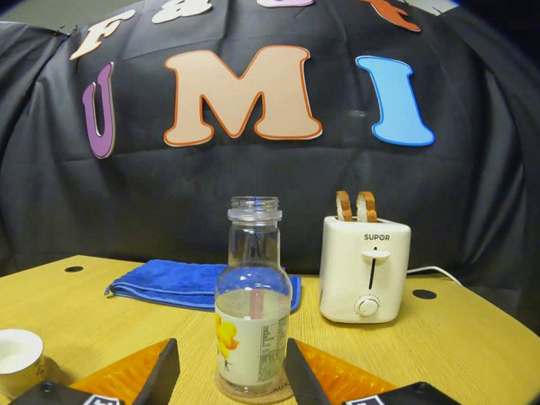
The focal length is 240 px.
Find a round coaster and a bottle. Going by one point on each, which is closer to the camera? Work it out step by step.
Round coaster: at (280, 394), depth ≈ 17.8 cm
Bottle: at (253, 291), depth ≈ 15.4 cm
Compare the depths: 15.4 < 17.8
Closer to the camera: bottle
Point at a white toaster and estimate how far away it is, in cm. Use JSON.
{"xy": [365, 246], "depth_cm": 27.9}
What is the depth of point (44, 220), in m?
0.686
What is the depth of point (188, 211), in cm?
57.3
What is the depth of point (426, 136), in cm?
39.4
